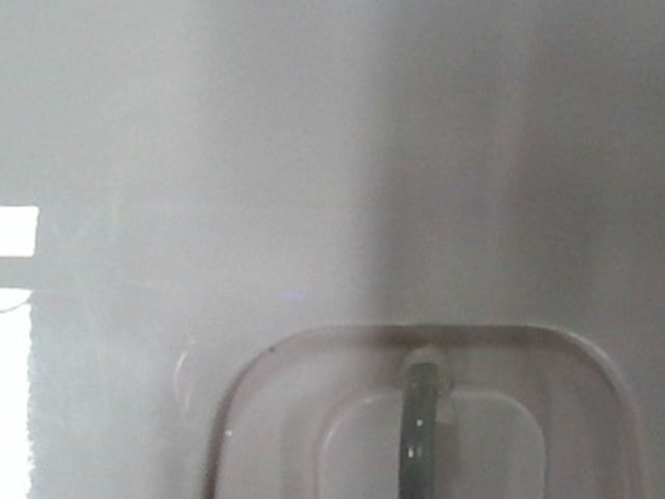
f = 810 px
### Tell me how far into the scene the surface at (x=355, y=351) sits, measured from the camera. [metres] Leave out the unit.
0.207

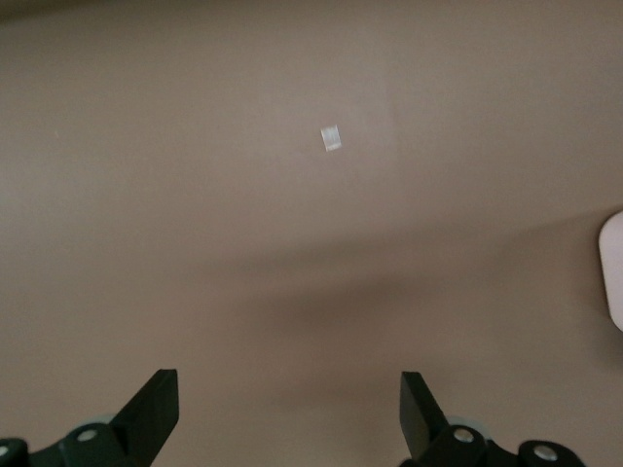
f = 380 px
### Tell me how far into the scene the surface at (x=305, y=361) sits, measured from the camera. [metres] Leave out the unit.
0.630

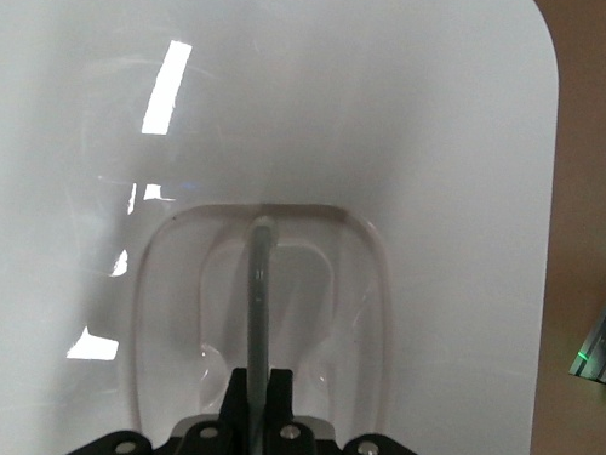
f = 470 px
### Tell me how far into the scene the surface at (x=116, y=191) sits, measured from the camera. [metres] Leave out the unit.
0.202

